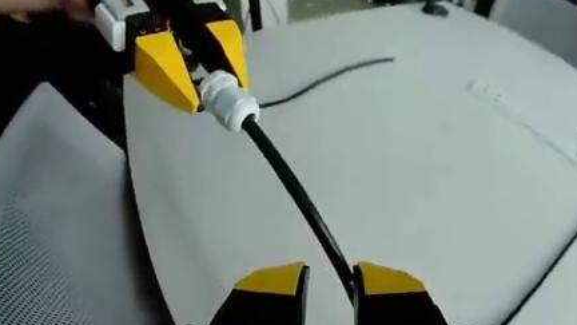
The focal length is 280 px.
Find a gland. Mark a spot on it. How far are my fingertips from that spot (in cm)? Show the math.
Where the fingertips would meet: pixel (327, 256), depth ≈ 12.5 cm
Gland: pixel (225, 100), depth ≈ 12.2 cm
Ahead = object depth − fingertip depth = 12.2 − 12.5 = -0.3 cm
Right of the fingertips ≈ -4.7 cm
Down from the fingertips ≈ -7.4 cm
Total distance = √(ahead² + right² + down²) = √((-0.3)² + (-4.7)² + (-7.4)²) = 8.8 cm
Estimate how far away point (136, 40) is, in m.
0.114
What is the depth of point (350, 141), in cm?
36.7
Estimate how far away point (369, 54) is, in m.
0.574
